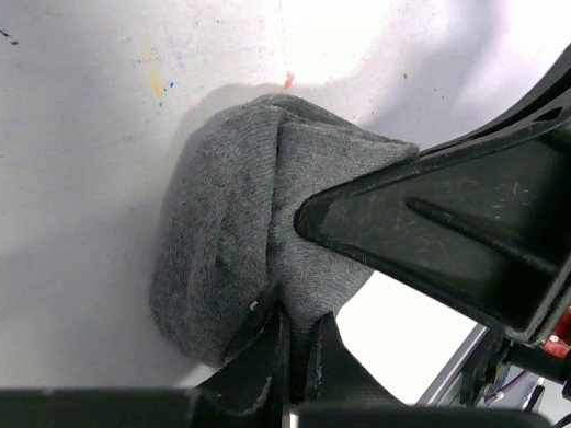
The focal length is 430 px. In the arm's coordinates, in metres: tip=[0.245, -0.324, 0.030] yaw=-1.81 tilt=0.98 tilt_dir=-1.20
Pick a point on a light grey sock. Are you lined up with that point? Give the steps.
Light grey sock: pixel (232, 245)
Going straight down, the gripper lands at: (263, 297)
Offset right in the image ≈ -0.021 m
Offset up in the image ≈ 0.029 m
Image right, in the arm's axes = (cos(yaw), sin(yaw)) = (cos(-1.81), sin(-1.81)) = (-0.237, -0.972)
Image up, in the arm's axes = (-sin(yaw), cos(yaw)) = (0.972, -0.237)
Move = offset right × image right + offset up × image up = -0.021 × (-0.237, -0.972) + 0.029 × (0.972, -0.237) = (0.033, 0.014) m
Target = tip + move = (0.245, -0.324) + (0.033, 0.014) = (0.278, -0.310) m
Distance to move = √(0.033² + 0.014²) = 0.036 m
Lined up (within 0.02 m)? 0.036 ≥ 0.02, so no
